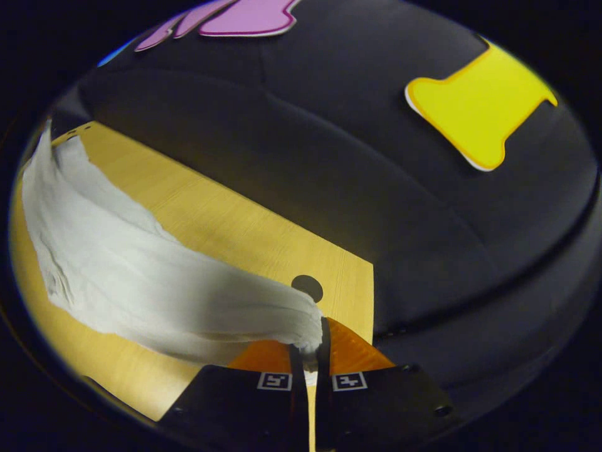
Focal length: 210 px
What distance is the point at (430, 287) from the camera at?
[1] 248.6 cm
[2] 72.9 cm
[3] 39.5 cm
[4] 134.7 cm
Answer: [3] 39.5 cm
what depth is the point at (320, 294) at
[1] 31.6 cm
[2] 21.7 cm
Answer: [1] 31.6 cm
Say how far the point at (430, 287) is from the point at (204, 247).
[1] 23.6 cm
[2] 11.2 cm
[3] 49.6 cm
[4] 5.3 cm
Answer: [3] 49.6 cm
